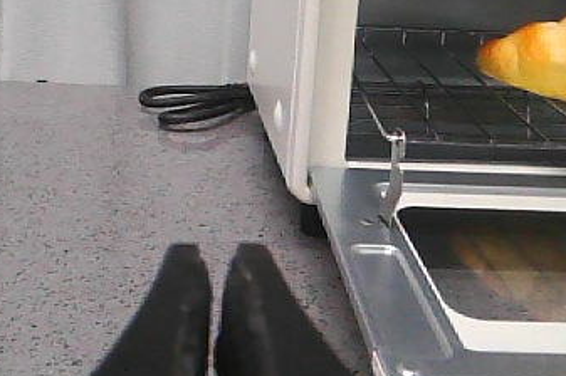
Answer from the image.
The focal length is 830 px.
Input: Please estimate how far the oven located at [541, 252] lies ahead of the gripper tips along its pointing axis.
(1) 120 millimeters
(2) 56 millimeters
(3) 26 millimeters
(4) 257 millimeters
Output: 4
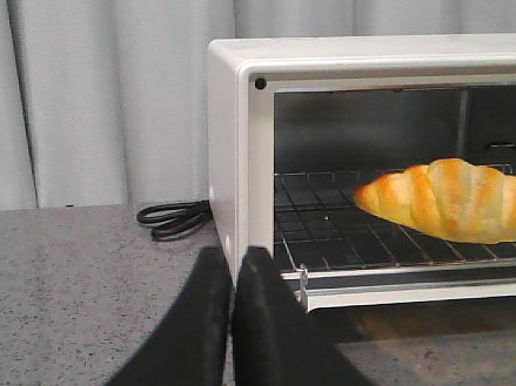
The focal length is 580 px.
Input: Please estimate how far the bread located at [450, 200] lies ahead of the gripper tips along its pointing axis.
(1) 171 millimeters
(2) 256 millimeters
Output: 2
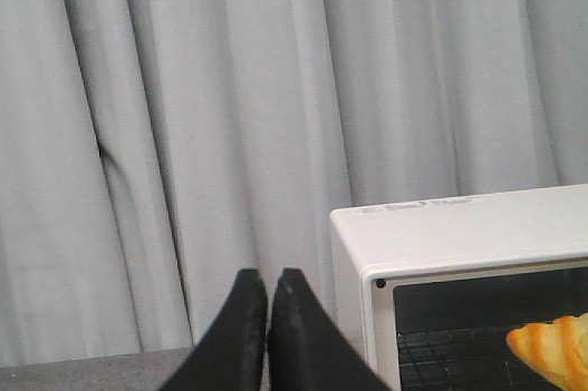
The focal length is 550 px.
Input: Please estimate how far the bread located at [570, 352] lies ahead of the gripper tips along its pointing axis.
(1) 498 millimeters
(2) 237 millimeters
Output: 2
